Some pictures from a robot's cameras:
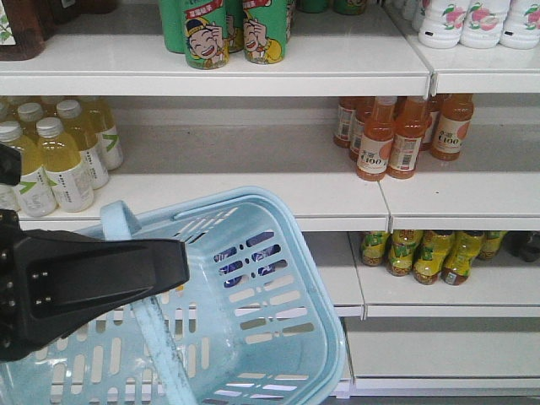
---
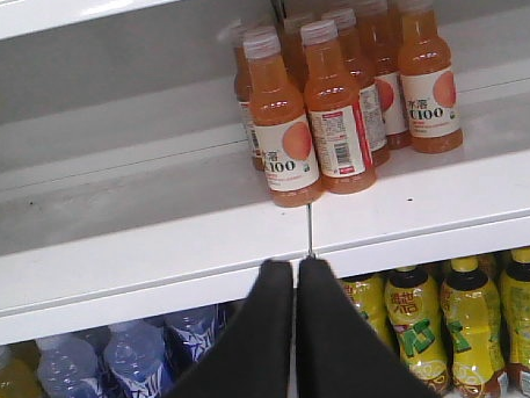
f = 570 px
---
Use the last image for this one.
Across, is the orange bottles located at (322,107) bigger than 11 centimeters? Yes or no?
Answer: No
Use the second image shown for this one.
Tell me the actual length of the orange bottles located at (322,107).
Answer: It measures roughly 19.9 centimeters.
